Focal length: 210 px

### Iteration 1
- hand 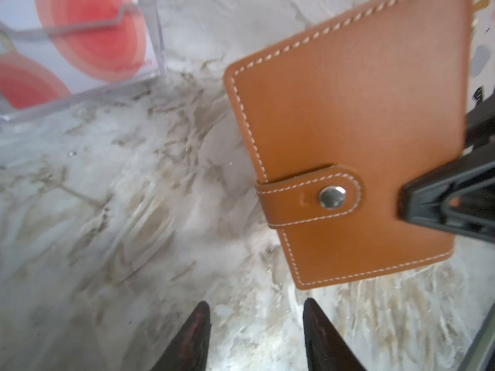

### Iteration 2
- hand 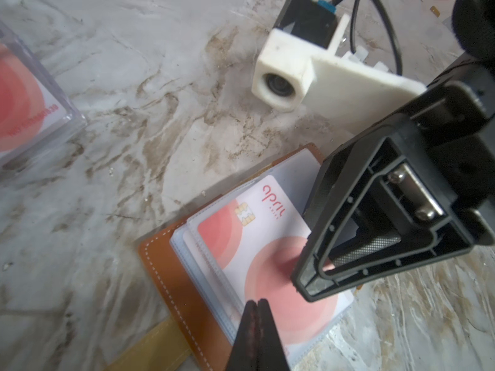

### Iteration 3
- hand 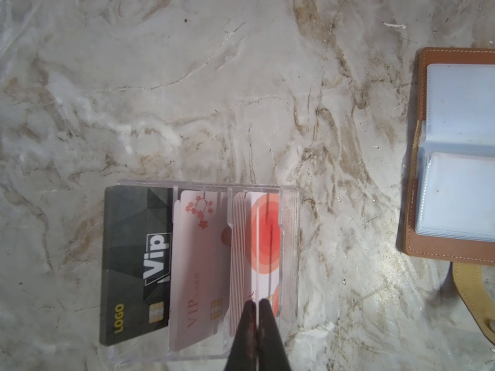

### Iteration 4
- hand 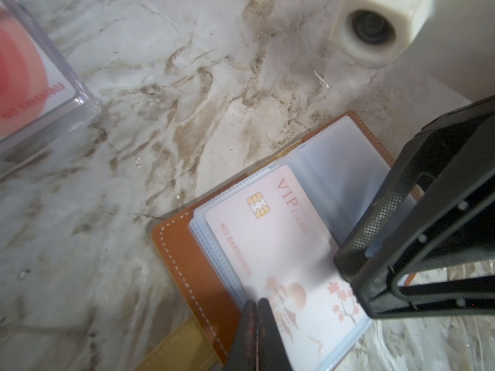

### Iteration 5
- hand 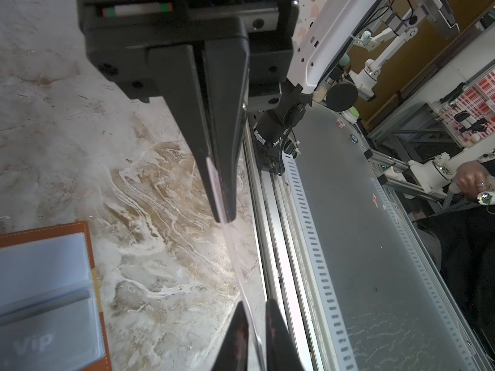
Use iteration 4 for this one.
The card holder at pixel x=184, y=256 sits 3.9 inches from the camera.
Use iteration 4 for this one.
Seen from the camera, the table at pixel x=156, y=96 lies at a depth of 5.2 inches.
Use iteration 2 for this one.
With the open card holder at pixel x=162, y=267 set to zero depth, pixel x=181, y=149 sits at 1.5 inches.
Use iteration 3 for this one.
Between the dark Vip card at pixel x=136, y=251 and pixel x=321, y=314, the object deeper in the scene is pixel x=321, y=314.
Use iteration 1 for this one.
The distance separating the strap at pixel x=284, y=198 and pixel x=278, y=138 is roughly 0.9 inches.
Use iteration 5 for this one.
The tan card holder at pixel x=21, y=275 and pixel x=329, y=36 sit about 18.7 inches from each other.
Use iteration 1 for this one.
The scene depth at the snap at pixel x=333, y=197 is 3.2 inches.
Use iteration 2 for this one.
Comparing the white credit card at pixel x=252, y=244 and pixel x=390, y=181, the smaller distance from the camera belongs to pixel x=390, y=181.
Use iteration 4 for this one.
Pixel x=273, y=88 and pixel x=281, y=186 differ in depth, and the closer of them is pixel x=281, y=186.
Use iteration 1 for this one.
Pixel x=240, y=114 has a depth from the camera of 3.0 inches.
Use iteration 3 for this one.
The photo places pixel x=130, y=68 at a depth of 7.9 inches.
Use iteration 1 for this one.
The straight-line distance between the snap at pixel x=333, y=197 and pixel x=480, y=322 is 15.3 inches.
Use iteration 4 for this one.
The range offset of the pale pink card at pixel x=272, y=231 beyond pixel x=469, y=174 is 1.7 inches.
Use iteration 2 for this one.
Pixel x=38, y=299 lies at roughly 4.2 inches from the camera.
